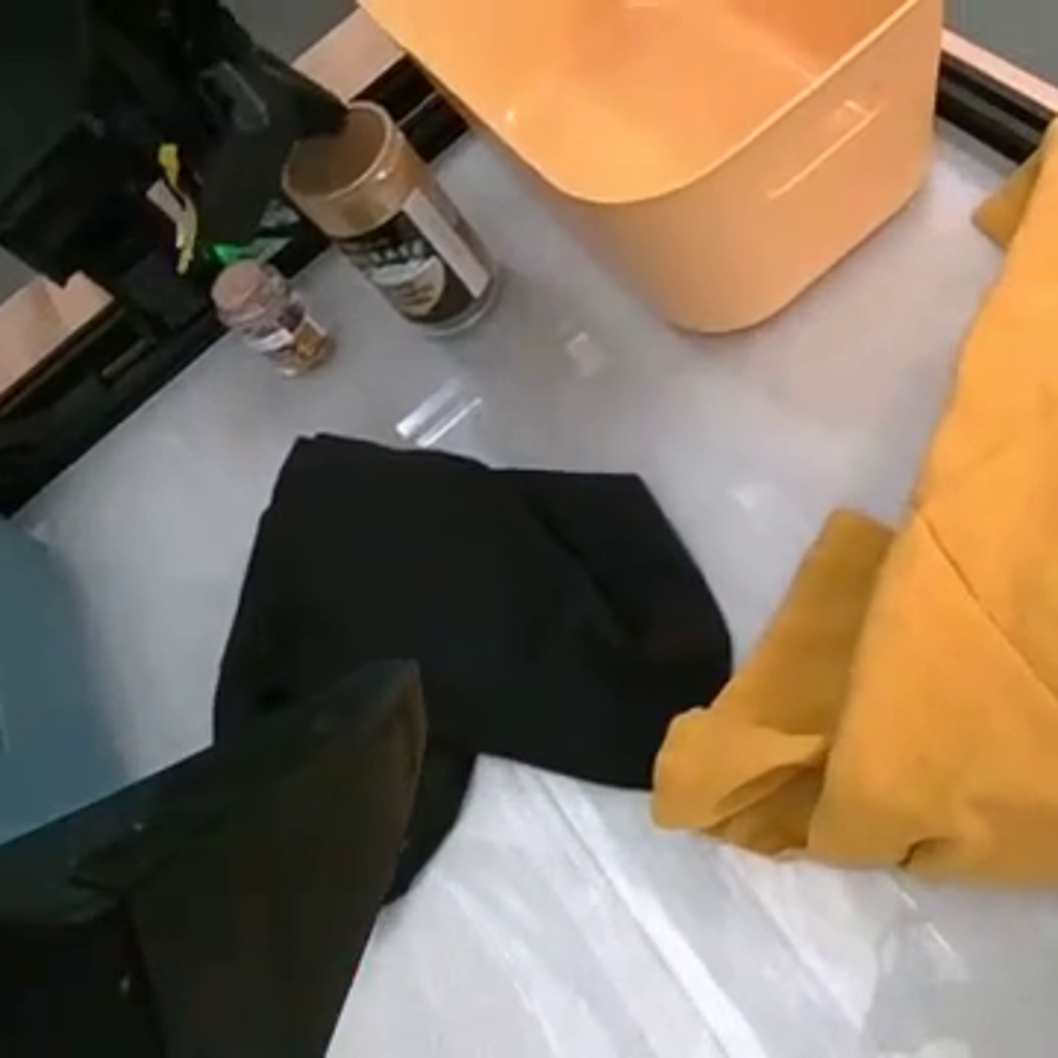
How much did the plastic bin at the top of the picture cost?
The photo can't show what the bin cost.
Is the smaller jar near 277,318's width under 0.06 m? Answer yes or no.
yes
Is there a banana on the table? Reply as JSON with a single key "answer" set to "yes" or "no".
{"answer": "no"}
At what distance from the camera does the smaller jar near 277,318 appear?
0.504 m
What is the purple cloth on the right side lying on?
That cloth is mustard yellow, not purple; it's on the table.
